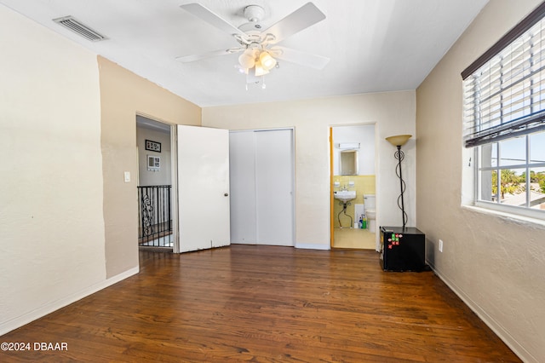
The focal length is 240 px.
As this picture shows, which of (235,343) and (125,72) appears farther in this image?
(125,72)

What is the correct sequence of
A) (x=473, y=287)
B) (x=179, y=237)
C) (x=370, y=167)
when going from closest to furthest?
(x=473, y=287) → (x=179, y=237) → (x=370, y=167)

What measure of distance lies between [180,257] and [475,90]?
12.8ft

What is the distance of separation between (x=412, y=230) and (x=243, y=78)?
2.89 metres

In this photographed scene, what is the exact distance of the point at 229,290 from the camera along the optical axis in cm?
244

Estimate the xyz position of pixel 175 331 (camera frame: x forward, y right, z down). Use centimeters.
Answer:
(177, -72, 111)

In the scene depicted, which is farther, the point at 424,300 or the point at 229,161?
the point at 229,161

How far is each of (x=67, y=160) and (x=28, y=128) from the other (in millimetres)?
371

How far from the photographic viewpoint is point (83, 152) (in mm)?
2342

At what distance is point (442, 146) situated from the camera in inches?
103

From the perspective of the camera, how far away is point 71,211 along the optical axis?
2.24 m

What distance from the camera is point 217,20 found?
1509 mm

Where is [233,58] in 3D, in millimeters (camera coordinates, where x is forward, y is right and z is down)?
(2551, -413, -1313)

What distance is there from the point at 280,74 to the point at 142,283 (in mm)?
2906

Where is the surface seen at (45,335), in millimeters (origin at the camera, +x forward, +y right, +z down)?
(1765, -1675, 1134)

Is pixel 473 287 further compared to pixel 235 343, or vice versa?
pixel 473 287

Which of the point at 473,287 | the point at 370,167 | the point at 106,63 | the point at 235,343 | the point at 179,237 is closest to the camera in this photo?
the point at 235,343

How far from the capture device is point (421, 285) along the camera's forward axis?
2.48 metres

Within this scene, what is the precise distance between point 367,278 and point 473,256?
3.37ft

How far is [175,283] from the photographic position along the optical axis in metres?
2.62

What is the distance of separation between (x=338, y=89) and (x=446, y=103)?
1.41 m

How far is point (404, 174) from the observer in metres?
3.55

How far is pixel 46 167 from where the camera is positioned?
6.71ft
